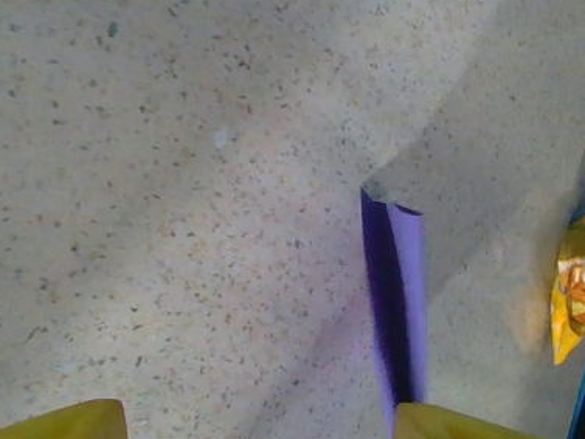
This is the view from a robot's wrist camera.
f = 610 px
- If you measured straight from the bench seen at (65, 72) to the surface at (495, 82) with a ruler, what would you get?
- about 321 millimeters
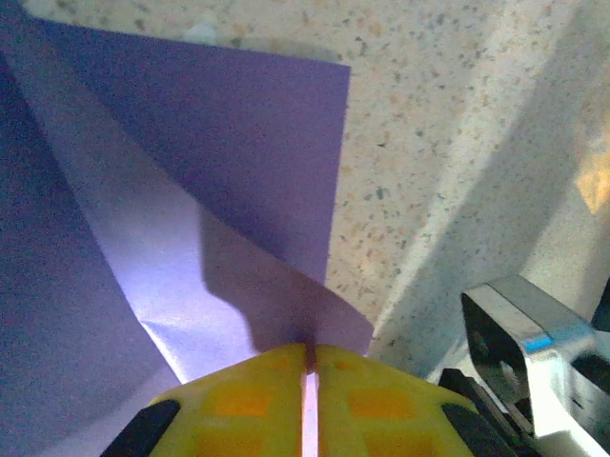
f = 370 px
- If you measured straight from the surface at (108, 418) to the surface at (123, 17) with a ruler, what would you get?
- about 87 millimeters
